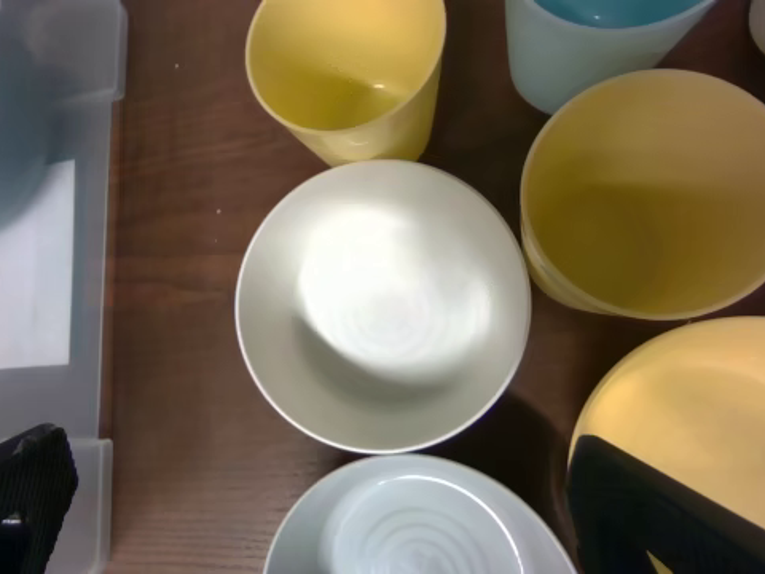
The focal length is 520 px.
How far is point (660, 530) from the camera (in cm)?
7.0
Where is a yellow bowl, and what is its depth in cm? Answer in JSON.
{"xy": [708, 404], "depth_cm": 20.8}
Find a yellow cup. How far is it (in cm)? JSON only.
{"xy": [343, 55], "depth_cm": 24.4}
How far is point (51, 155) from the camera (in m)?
0.319
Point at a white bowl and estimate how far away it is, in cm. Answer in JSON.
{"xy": [383, 292], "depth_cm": 25.1}
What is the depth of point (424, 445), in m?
0.193
